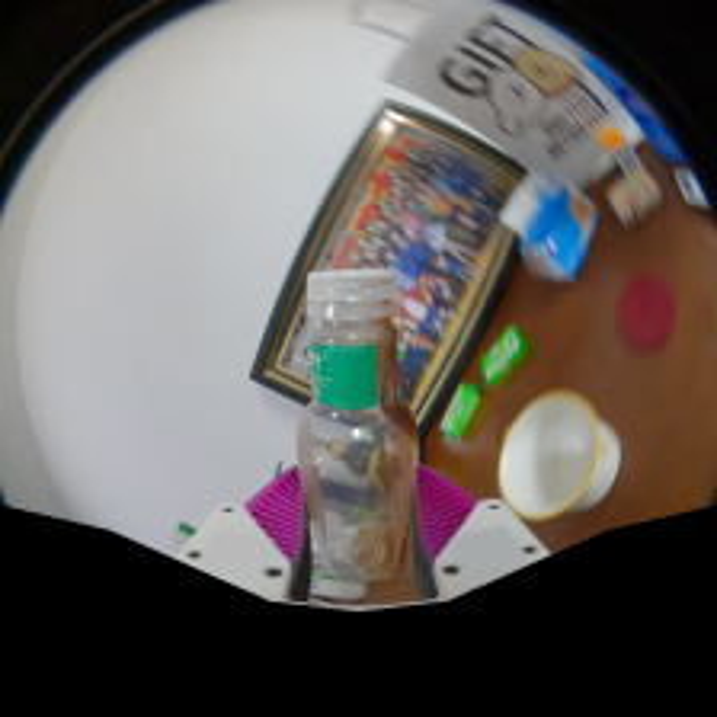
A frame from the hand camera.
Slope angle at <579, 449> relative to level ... 24 deg
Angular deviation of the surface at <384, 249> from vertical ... 11 deg
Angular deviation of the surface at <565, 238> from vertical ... 31 deg
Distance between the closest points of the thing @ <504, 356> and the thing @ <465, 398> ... 3.5 centimetres
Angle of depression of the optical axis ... 12 deg
